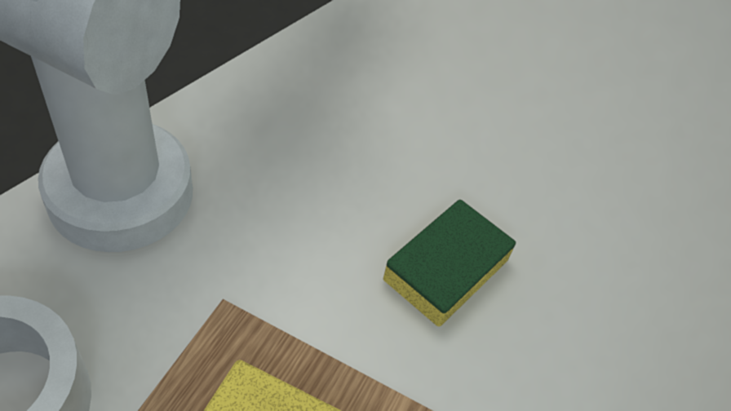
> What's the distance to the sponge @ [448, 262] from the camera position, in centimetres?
54.9 cm
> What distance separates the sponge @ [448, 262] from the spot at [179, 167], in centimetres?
21.6 cm
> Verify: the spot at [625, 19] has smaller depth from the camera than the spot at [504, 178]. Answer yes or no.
no
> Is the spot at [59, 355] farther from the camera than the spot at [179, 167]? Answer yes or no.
no
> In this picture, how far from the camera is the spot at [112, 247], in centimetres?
54.4 cm
